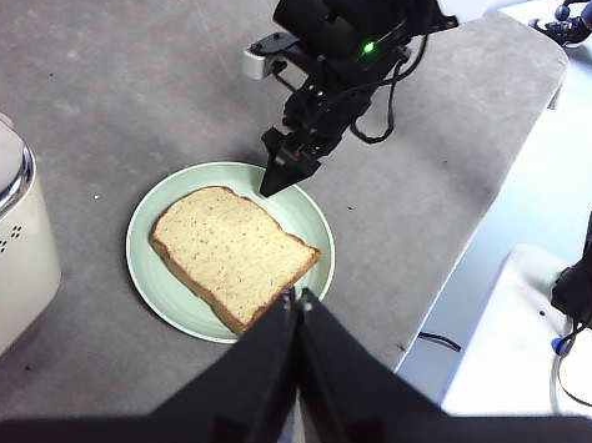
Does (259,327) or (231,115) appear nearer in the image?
(259,327)

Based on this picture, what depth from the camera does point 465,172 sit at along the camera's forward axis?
694 mm

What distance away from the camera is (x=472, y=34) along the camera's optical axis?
0.85 m

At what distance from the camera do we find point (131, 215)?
1.872 feet

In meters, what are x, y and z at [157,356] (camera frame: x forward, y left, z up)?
(0.498, 0.119, -0.116)

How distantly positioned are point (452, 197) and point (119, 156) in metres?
0.38

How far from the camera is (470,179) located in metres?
0.69

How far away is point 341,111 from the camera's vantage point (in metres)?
0.52

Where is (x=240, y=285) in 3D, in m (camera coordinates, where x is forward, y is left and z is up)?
(0.531, 0.052, -0.059)

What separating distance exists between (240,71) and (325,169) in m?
0.18

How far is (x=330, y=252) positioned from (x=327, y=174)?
11.0cm

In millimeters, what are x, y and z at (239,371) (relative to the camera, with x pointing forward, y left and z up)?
(92, 9, -24)

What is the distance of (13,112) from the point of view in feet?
1.99

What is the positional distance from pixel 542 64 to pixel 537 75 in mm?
33

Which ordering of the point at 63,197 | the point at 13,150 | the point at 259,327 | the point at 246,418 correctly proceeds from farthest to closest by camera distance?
the point at 63,197
the point at 13,150
the point at 259,327
the point at 246,418

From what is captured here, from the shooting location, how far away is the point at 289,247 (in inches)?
22.21

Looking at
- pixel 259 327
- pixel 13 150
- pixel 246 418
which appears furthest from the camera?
pixel 13 150

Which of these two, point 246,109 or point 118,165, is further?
point 246,109

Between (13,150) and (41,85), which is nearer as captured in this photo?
(13,150)

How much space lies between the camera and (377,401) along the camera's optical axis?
0.270ft

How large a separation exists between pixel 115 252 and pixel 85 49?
0.943 ft

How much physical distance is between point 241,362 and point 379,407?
2.5 centimetres

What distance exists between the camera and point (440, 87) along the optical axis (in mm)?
773
